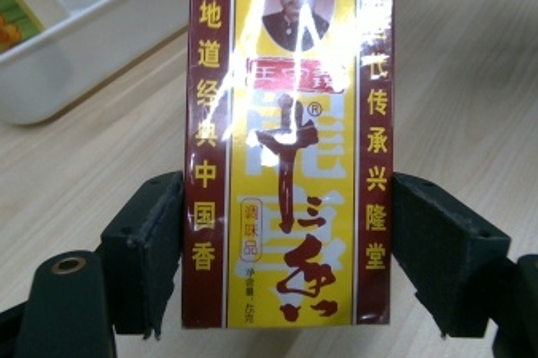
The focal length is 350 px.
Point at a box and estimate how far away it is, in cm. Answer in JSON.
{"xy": [287, 210], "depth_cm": 9.0}
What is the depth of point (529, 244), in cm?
16.1
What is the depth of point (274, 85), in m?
0.093
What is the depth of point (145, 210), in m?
0.073
